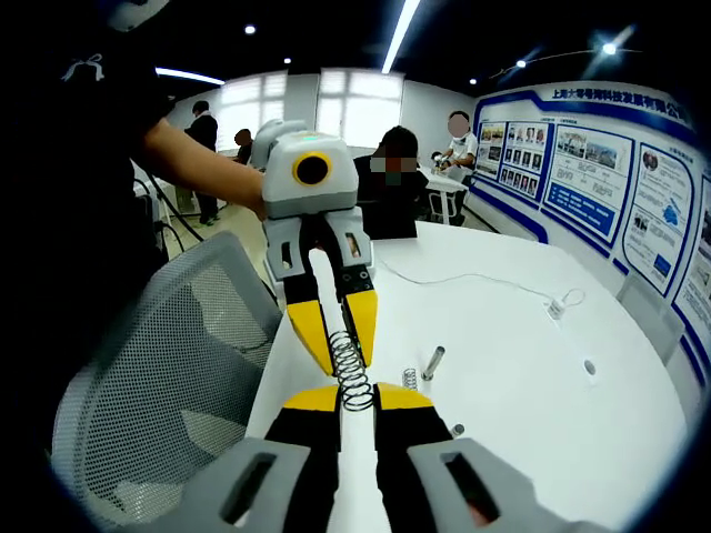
Query: How far into the scene is the spot at pixel 474,130, counting from the camera? A rough figure will do. Reply in plain English.
Result: Its depth is about 12 feet.
Query: Is the distance from the camera to the spot at pixel 320,183 smaller than the distance from the camera to the spot at pixel 241,117?
Result: yes
Query: Does the spot at pixel 232,212 appear closer to the camera than the spot at pixel 332,111 in this picture?
Result: yes
Query: whether the spot at pixel 352,257 is farther from the viewer than the spot at pixel 532,314
Result: no
Query: The spot at pixel 320,183 from the spot at pixel 474,130, distance? A rough figure will do. Reply in plain English.
Result: I get 16 feet.
Query: Please give distance of the spot at pixel 232,212 from the spot at pixel 332,111. A rough figure will do. Reply in plain English.
Result: It's about 9 feet.
